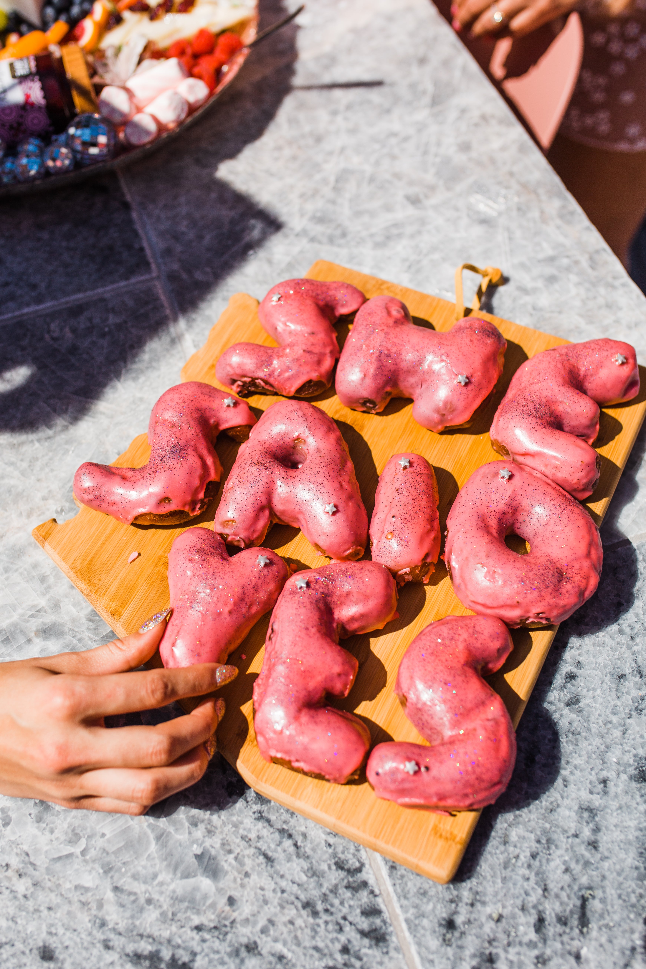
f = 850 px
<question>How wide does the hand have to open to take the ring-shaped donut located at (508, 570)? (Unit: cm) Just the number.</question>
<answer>9.0</answer>
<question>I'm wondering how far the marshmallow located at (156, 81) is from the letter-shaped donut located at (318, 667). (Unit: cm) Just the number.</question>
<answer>50.0</answer>
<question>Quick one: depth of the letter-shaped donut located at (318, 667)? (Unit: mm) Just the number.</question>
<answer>429</answer>
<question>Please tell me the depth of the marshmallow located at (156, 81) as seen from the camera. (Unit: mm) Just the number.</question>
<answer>679</answer>
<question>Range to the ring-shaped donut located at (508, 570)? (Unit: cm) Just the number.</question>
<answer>44.5</answer>
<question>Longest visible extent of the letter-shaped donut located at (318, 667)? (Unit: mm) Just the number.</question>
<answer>106</answer>
